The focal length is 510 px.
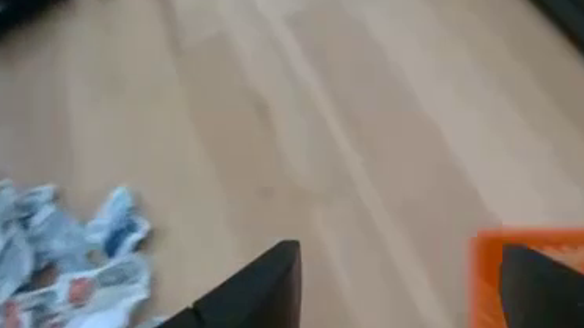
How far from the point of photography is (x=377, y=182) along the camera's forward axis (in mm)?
306

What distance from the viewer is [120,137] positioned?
0.40 metres

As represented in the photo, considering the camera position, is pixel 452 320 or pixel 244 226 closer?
pixel 452 320

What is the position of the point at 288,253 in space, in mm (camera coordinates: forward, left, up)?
(102, 1, -18)

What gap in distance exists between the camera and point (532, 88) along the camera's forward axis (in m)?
0.30

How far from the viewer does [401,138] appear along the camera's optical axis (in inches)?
12.37

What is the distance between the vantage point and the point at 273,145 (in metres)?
0.35

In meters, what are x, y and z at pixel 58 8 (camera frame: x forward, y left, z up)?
(0.522, 0.220, 0.147)

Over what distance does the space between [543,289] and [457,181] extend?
0.21 m

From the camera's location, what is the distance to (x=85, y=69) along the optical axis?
0.46 m

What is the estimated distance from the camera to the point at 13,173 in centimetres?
42.7

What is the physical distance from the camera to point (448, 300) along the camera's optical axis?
25.8cm

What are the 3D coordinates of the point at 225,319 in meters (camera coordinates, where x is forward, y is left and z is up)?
(0.073, 0.009, -0.022)

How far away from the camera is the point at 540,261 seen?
8.7 centimetres

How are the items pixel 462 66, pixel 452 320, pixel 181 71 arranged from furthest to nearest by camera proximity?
pixel 181 71
pixel 462 66
pixel 452 320

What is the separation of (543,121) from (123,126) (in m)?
0.30

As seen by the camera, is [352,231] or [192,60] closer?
[352,231]

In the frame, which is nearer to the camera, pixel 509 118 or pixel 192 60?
pixel 509 118

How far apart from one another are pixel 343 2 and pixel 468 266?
0.22 meters

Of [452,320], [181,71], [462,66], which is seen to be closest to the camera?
[452,320]

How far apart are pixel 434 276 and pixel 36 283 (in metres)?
0.27

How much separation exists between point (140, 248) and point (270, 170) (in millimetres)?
101

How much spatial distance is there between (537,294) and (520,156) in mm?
219
